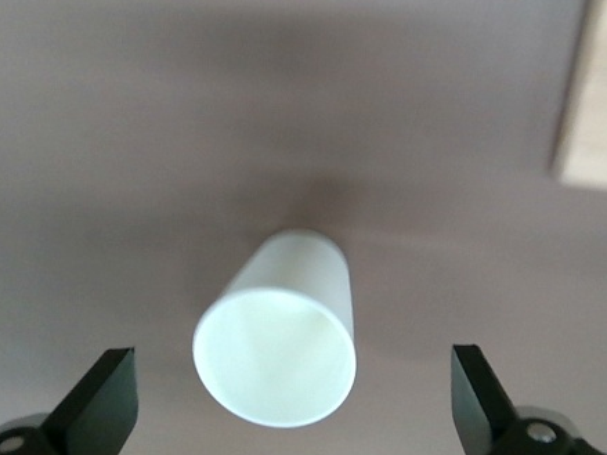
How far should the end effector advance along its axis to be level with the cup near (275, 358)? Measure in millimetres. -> around 111 mm
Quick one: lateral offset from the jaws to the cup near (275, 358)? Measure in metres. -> left by 0.016 m
